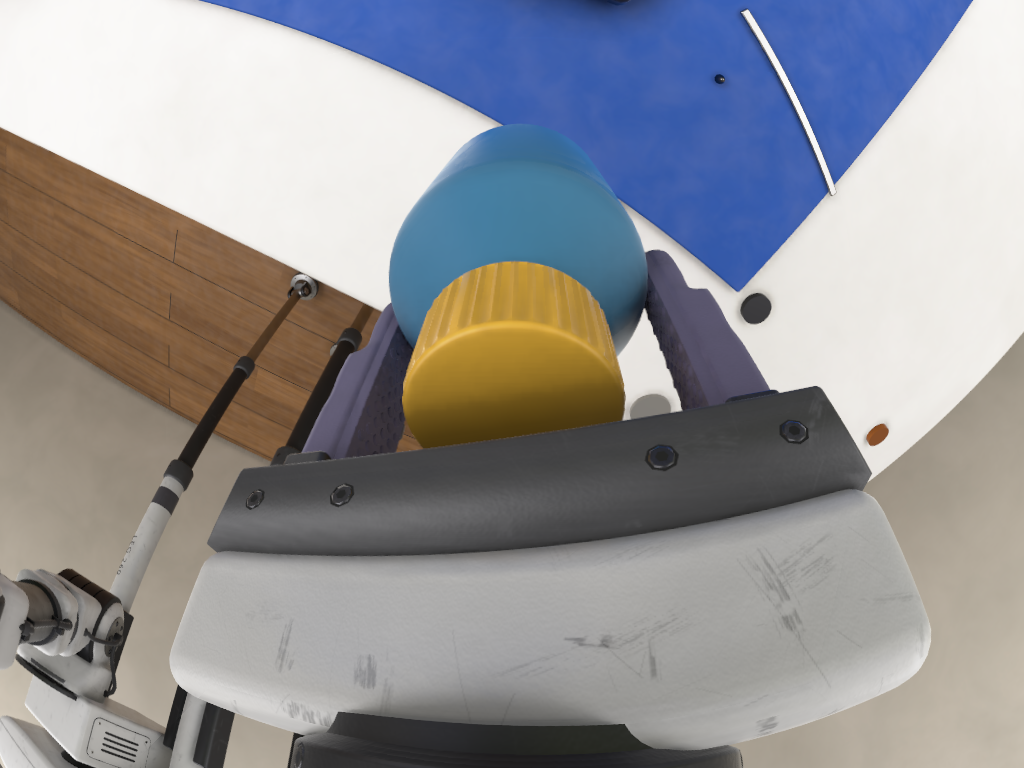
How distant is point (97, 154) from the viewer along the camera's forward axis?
0.335 meters

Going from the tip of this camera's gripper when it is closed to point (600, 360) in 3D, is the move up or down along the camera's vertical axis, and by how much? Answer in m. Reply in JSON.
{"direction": "down", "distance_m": 0.025}

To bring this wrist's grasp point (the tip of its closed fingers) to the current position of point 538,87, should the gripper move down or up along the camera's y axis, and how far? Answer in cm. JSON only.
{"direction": "up", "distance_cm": 23.3}

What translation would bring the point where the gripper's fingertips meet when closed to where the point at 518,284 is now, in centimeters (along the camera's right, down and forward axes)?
(-0.4, 1.0, -6.3)

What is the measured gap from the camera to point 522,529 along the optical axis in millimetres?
56

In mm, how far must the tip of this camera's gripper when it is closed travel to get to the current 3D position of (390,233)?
342

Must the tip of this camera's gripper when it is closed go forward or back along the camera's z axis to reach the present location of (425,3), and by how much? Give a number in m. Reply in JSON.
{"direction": "forward", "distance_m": 0.128}

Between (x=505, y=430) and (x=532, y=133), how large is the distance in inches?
4.71

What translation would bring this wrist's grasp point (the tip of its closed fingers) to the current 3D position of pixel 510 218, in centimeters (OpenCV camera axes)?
(-0.5, -0.9, -5.1)

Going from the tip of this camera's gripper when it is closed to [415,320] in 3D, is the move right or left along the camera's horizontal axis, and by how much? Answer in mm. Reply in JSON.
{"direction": "left", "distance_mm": 30}

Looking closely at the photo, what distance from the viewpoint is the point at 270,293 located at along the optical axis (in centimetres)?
130.8

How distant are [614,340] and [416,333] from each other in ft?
0.175

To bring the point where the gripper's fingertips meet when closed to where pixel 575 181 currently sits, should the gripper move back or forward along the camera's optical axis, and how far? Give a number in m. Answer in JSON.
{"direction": "back", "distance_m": 0.045}

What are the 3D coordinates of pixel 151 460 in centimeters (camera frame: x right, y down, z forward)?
(-161.3, 34.2, 149.8)

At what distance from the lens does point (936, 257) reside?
0.396 m

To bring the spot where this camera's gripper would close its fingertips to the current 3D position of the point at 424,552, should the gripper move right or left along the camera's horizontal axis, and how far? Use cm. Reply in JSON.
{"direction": "left", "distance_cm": 1.7}

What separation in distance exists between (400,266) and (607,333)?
6.0 centimetres

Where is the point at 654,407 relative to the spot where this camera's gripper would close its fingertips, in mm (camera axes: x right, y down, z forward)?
(188, 61, 428)

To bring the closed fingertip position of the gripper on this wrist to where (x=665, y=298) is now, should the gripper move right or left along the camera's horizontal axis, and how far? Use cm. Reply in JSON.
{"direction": "right", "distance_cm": 3.6}

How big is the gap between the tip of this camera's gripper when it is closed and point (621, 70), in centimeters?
31.1
